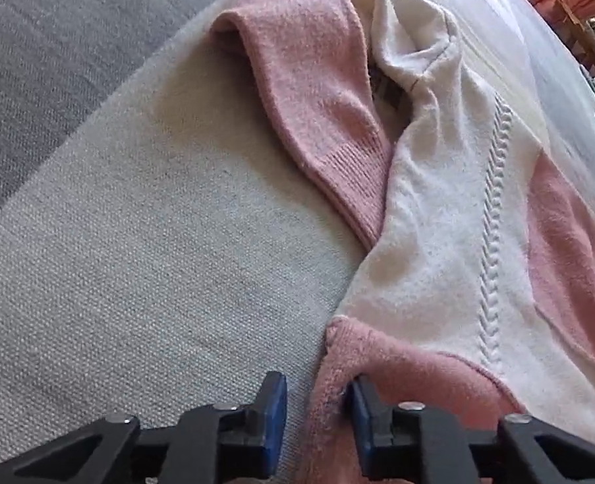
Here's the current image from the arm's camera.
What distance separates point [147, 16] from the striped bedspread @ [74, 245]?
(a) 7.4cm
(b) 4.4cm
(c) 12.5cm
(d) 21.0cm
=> c
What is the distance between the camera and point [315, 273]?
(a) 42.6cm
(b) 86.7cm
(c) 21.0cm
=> c
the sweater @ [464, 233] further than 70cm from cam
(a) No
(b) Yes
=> a
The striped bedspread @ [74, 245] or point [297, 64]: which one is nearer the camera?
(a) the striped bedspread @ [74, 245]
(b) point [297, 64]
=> a
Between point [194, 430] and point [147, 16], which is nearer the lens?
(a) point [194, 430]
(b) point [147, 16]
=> a
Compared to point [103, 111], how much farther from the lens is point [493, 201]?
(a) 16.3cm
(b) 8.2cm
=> a
